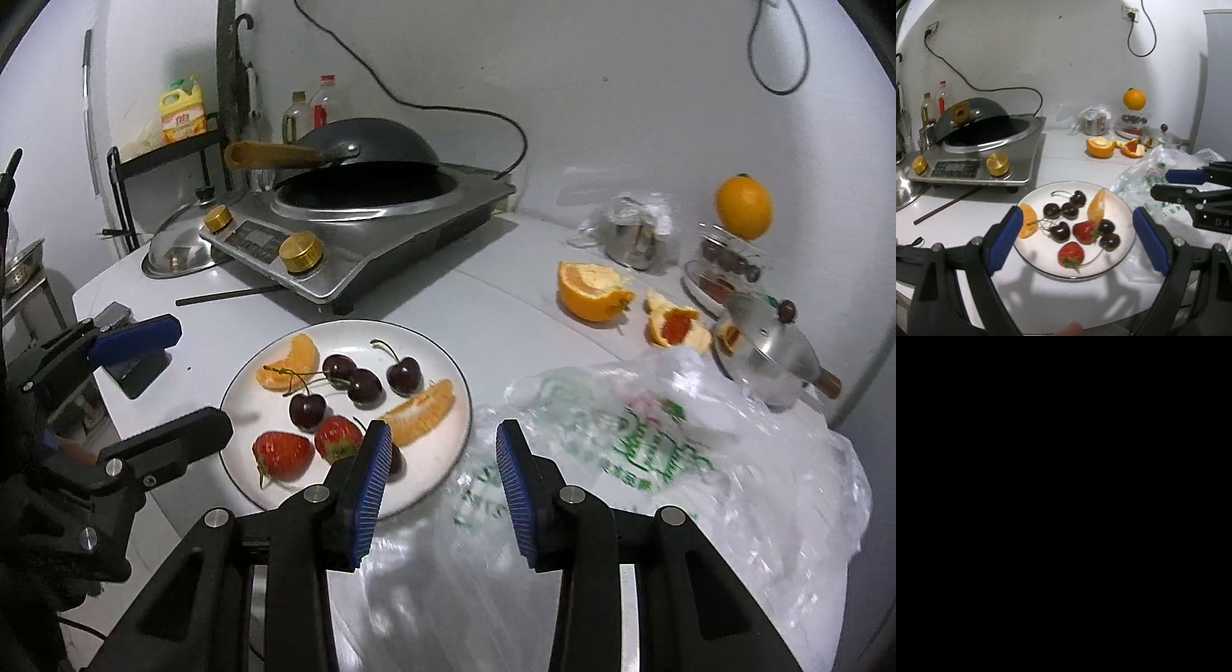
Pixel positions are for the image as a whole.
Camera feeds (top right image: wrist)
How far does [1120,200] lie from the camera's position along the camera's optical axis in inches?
9.87

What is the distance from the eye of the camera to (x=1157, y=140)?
452 millimetres

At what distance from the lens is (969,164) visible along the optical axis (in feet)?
0.888

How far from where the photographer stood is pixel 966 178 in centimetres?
24.8

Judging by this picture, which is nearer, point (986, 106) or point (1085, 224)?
point (1085, 224)

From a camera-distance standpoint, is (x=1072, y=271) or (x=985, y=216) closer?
(x=1072, y=271)

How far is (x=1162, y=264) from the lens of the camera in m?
0.057

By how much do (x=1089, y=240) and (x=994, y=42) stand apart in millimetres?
768

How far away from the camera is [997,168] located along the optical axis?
237 mm

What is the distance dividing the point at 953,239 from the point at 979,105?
14.60 inches

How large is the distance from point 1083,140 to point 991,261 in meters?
0.556

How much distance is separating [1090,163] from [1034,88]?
16.54 inches

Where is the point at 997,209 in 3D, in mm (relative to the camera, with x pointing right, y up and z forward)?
(-126, -78, 275)

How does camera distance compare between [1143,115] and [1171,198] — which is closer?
[1171,198]

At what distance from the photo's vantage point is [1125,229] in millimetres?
214

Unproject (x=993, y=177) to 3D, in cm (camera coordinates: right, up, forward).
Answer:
(-12.0, -1.6, 25.2)

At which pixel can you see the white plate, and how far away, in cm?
(1119, 204), 25.0 cm

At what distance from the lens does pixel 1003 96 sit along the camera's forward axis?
1.961ft
